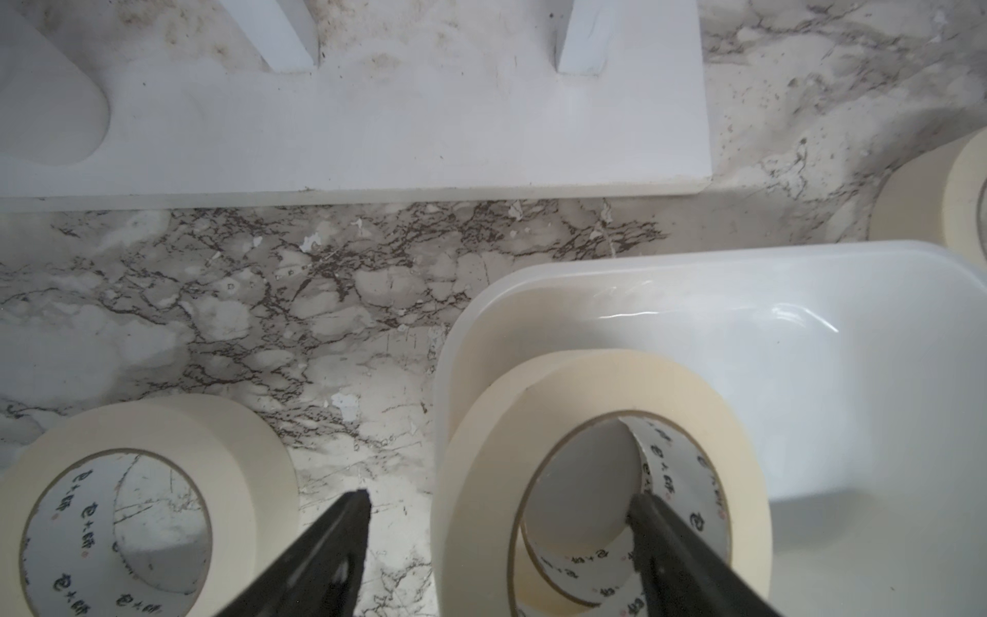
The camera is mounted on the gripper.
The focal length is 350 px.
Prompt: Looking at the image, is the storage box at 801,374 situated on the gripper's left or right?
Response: right

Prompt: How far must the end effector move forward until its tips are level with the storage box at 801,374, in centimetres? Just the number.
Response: 10.2

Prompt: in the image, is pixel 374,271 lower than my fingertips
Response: no

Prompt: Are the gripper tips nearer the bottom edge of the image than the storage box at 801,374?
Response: yes

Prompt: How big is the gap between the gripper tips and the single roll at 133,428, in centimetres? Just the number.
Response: 17.5

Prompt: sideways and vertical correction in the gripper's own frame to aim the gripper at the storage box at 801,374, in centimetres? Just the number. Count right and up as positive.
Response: (17.6, -3.2)

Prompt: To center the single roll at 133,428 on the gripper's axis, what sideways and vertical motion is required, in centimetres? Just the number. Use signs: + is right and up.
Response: (-16.4, -2.5)

